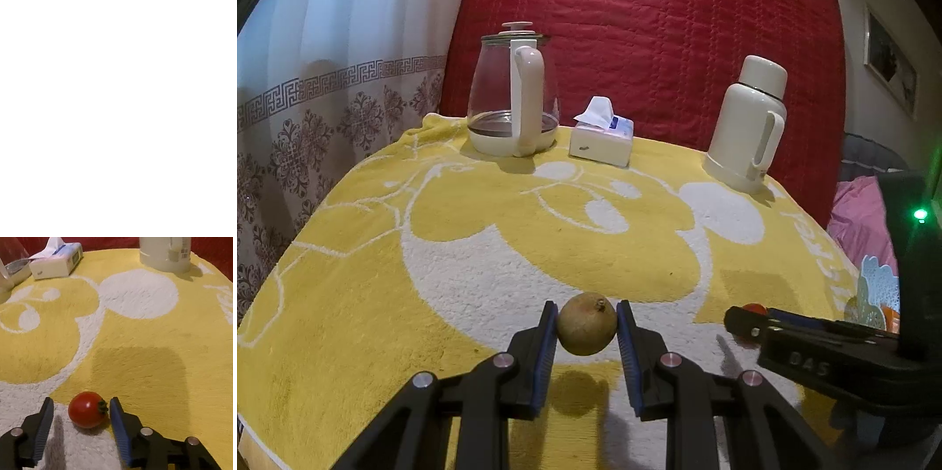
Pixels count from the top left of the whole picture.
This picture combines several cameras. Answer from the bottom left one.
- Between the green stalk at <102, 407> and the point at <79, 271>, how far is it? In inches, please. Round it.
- Roughly 13 inches in a straight line.
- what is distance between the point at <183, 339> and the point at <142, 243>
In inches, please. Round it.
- I'd say 10 inches.
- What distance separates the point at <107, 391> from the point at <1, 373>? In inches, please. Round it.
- About 5 inches.
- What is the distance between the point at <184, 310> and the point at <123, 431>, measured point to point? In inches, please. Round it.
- Roughly 8 inches in a straight line.
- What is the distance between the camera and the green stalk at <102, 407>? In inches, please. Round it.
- It's about 4 inches away.
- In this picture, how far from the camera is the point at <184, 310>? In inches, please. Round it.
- 9 inches or so.
